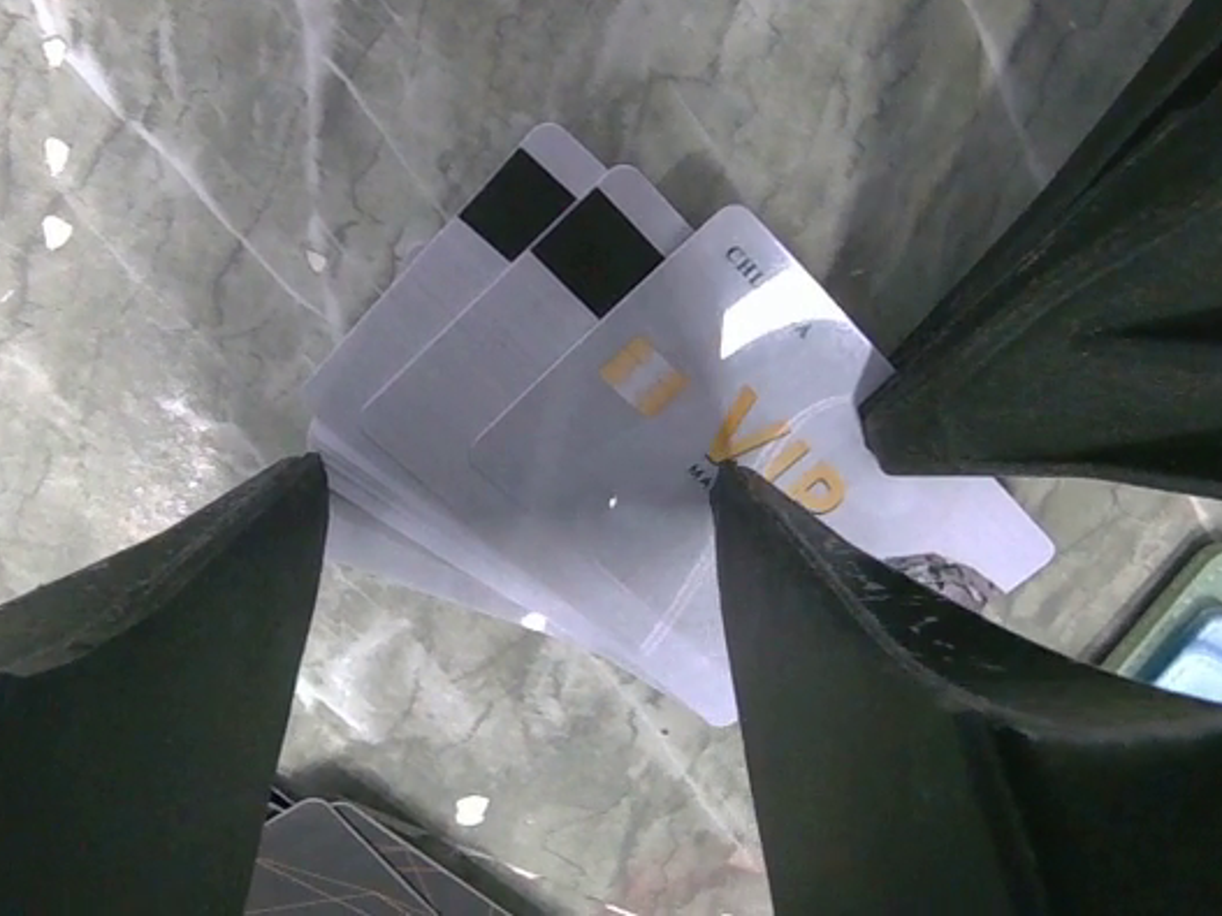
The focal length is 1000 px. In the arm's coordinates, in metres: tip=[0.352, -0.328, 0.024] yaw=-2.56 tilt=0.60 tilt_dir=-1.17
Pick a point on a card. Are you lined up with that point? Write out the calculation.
Card: at (318, 868)
Spot straight below the gripper: (516, 478)
Offset right in the image ≈ -0.034 m
Offset up in the image ≈ -0.076 m
Image right, in the arm's axes = (cos(yaw), sin(yaw)) = (cos(-2.56), sin(-2.56)) = (-0.836, -0.549)
Image up, in the arm's axes = (-sin(yaw), cos(yaw)) = (0.549, -0.836)
Move = offset right × image right + offset up × image up = -0.034 × (-0.836, -0.549) + (-0.076) × (0.549, -0.836) = (-0.013, 0.082) m
New position = tip + move = (0.352, -0.328) + (-0.013, 0.082) = (0.339, -0.246) m
Distance to move = √((-0.013)² + 0.082²) = 0.083 m
Lined up (within 0.02 m)? 0.083 ≥ 0.02, so no
